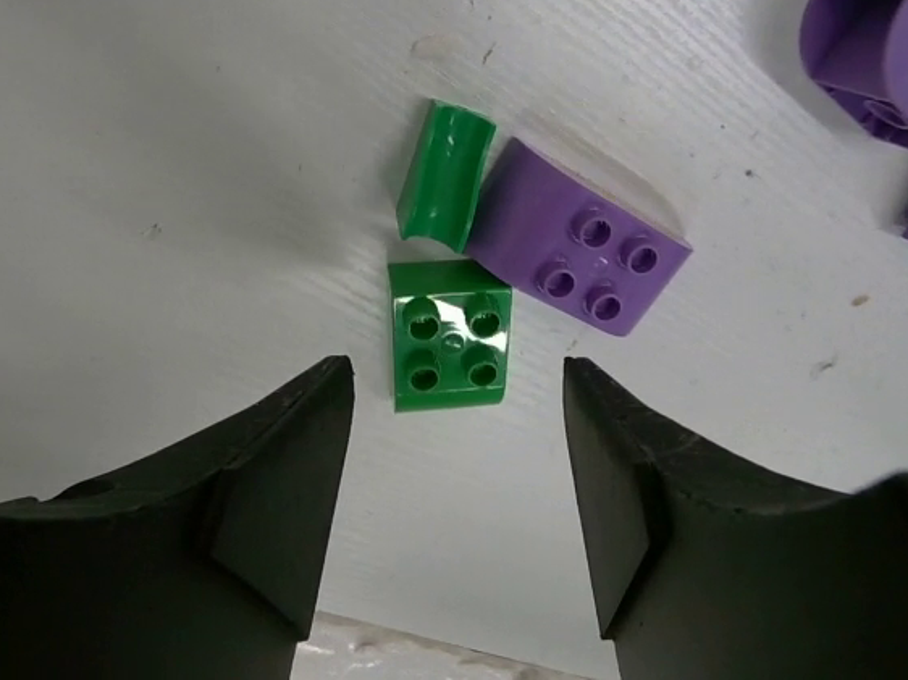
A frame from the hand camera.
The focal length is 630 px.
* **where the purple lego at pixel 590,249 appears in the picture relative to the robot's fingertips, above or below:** above
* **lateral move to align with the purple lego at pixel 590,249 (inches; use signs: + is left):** -1.4
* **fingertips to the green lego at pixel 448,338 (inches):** 0.8
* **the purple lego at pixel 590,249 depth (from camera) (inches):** 6.4
